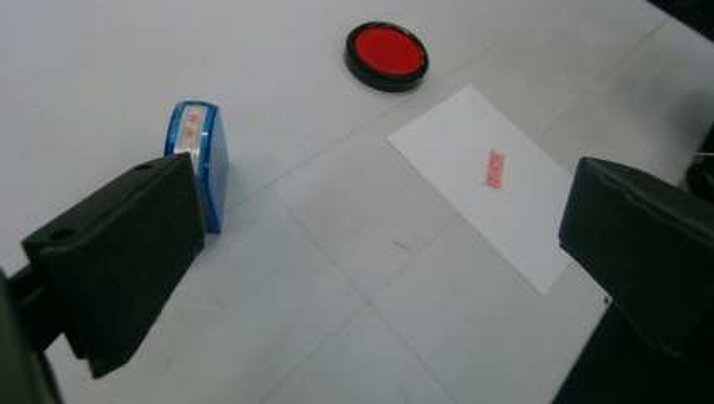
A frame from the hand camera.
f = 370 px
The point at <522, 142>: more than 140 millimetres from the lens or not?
yes
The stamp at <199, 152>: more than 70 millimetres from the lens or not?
yes
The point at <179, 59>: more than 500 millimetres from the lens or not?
no
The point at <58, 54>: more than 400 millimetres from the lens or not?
no
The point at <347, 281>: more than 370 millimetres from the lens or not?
no
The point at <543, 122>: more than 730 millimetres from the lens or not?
no
